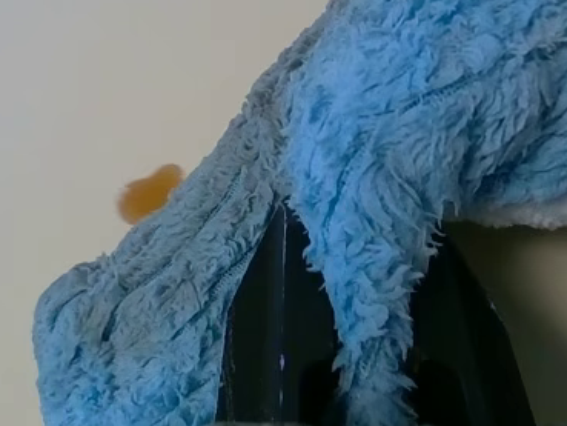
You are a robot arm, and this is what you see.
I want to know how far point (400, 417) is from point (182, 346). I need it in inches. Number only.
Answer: 1.7
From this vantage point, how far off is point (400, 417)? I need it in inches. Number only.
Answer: 3.1
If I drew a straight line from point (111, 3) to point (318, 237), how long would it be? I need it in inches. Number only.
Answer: 6.7
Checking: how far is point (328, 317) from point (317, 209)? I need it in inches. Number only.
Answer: 0.7
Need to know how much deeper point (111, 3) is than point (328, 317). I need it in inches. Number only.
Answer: 5.3
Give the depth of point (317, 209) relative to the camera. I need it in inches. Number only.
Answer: 3.7
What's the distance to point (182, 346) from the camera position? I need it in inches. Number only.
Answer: 4.2
